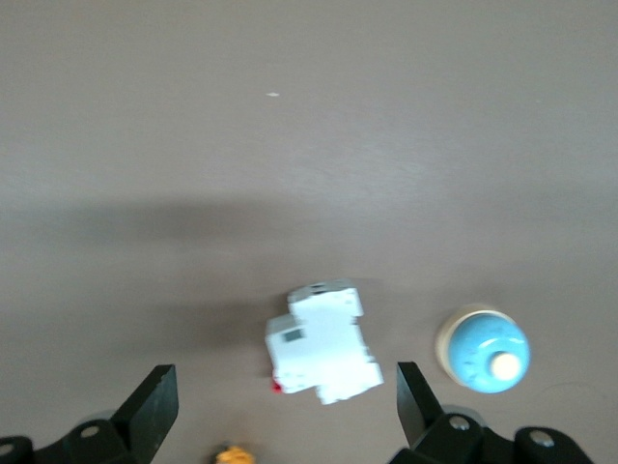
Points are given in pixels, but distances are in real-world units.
how far apart the spot at [115, 261] and the spot at [459, 198]
Roughly is fine. Say it as you would aloud.
=> twenty-six centimetres
At what distance from the camera does the spot at [309, 142] appear? Roughly is fine. Say it as you would aloud.
=> twenty-eight centimetres
Give me the range from the camera to the spot at [176, 427]. Roughly is fine. Say it as you would aloud.
=> twenty-nine centimetres
Give me the range from the camera to the spot at [459, 198]. Roughly is fine. Say it as you would aloud.
=> twenty-nine centimetres
The spot at [59, 178] is how far from the camera? Roughly is fine. Say it as you would aloud.
=> twenty-six centimetres
What's the z-distance of the spot at [115, 261] from the camera? Roughly is fine. Say it as you would aloud.
=> twenty-seven centimetres
Is the spot at [438, 233] less than 14 centimetres out from the lens?
=> nope
Guess how far the spot at [562, 105] is from the lens. Roughly is fine. Say it as you would aloud.
=> twenty-nine centimetres
